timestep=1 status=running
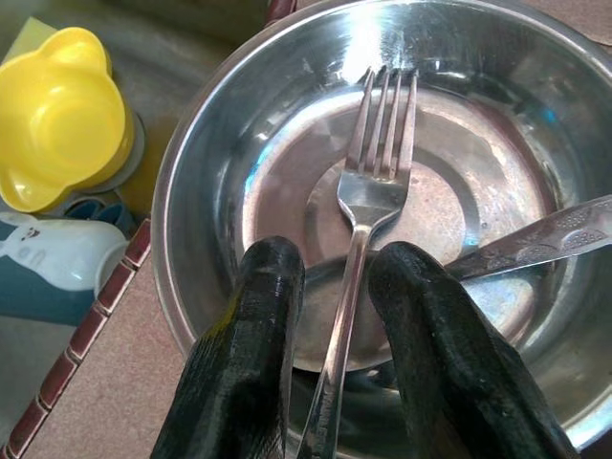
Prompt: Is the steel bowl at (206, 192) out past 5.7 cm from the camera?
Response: yes

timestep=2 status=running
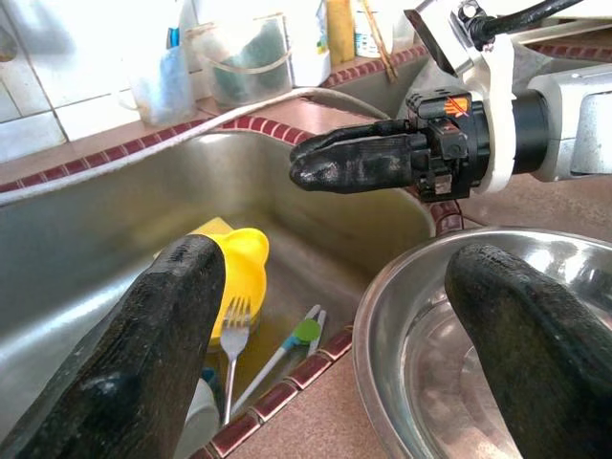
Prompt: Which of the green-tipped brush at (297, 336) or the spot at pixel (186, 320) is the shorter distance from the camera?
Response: spot at pixel (186, 320)

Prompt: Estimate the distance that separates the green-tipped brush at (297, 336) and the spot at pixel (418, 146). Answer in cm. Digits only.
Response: 22.9

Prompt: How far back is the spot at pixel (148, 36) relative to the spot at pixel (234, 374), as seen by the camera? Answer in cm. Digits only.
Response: 6.5

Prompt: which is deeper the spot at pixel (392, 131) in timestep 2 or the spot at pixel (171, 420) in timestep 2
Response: spot at pixel (392, 131) in timestep 2

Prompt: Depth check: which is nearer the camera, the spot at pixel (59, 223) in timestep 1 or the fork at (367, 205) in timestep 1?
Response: fork at (367, 205) in timestep 1

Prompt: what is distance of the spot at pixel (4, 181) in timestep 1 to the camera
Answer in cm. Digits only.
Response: 30.1

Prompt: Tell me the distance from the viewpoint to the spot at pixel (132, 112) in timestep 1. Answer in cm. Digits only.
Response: 34.8

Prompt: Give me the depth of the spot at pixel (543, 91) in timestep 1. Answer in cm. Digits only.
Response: 12.9

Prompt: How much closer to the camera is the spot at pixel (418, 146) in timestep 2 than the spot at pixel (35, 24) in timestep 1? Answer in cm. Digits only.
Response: 16.3

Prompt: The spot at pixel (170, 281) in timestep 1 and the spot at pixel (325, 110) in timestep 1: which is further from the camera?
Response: spot at pixel (325, 110) in timestep 1

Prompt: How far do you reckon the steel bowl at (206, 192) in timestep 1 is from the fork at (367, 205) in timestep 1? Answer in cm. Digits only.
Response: 5.9

